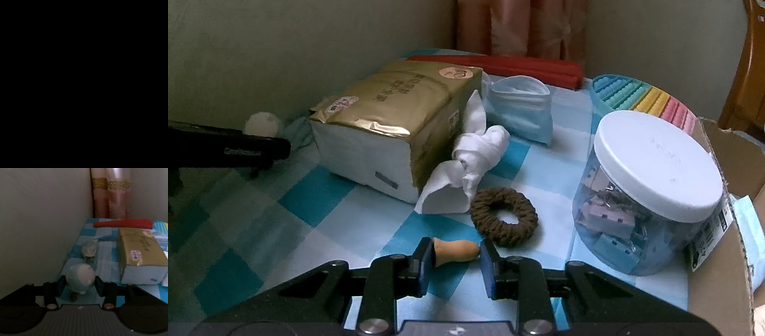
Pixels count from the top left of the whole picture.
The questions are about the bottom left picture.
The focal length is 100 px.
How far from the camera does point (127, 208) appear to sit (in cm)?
54.5

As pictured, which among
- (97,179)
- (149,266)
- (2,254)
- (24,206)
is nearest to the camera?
(2,254)

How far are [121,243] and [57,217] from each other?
0.143 meters

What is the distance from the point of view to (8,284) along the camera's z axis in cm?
8.2

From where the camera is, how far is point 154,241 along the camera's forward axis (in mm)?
176

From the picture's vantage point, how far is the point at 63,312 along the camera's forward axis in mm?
52

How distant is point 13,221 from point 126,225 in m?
0.392

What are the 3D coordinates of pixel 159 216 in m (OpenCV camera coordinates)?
(0.939, -0.448, 0.877)

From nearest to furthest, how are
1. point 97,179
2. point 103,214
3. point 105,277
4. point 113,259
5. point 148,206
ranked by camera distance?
point 105,277, point 113,259, point 97,179, point 103,214, point 148,206

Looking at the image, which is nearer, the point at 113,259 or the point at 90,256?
the point at 90,256

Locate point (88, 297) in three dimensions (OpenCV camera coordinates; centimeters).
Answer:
(0.9, 8.3, 16.3)

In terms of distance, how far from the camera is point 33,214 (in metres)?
0.117

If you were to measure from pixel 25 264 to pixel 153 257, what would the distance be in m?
0.206

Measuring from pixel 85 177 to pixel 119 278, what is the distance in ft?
1.446

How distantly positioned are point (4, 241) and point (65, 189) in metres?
0.191

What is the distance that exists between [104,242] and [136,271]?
0.165 meters

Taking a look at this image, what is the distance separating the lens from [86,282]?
131 mm

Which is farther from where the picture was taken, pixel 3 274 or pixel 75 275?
pixel 75 275

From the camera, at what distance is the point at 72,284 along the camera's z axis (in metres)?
0.134

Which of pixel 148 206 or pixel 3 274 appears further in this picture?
pixel 148 206

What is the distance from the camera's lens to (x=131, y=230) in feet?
0.715

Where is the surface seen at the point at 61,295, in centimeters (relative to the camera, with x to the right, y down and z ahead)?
(-4.2, 8.2, 17.1)

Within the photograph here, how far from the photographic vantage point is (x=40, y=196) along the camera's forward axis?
123 mm
